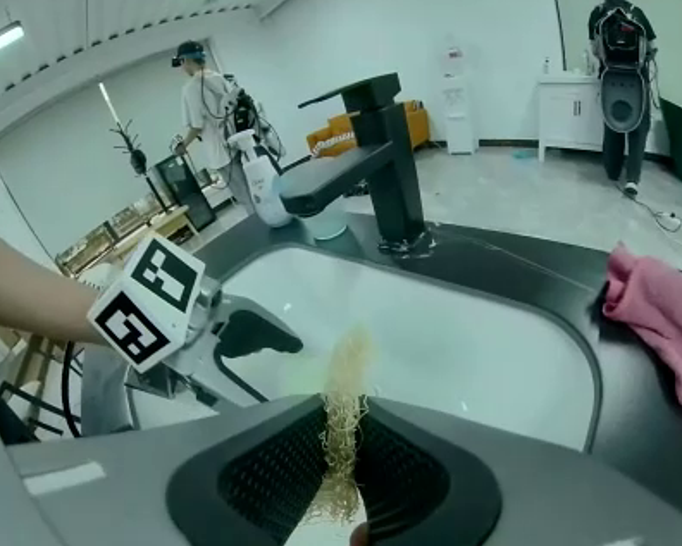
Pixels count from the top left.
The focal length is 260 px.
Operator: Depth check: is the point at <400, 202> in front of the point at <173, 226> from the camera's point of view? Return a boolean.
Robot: True
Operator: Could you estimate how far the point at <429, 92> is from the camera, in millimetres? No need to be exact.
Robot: 2731 mm
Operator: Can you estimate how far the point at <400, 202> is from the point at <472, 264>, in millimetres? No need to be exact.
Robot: 97 mm
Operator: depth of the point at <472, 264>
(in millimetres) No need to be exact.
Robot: 246 mm
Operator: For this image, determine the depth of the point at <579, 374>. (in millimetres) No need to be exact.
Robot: 138 mm
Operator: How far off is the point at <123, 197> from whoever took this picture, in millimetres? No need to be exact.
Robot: 3012 mm
